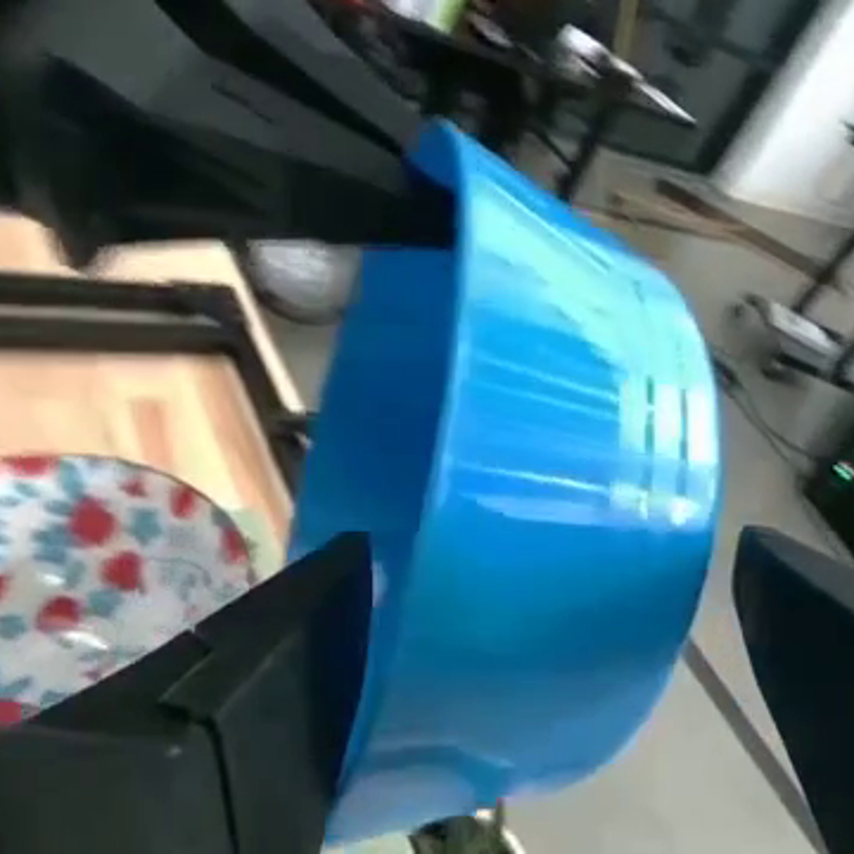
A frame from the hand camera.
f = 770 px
**What translation of the gripper, in its own frame, lands the fingertips on the blue bowl seen at x=515, y=454 (centimetres)?**
left 0.8 cm, then up 2.0 cm, then back 0.8 cm

**to point at the floral mini bowl seen at x=20, y=572 how must the gripper move in left right and up down
A) left 17.8 cm, then up 8.7 cm
B) right 17.8 cm, then up 8.7 cm
C) left 17.8 cm, then down 8.7 cm
D) right 17.8 cm, then down 8.7 cm**
C)

**how far ahead of the gripper tips is the floral mini bowl seen at x=20, y=572 along its axis
A) 3.9 cm
B) 7.4 cm
C) 26.6 cm
D) 14.0 cm**
D)

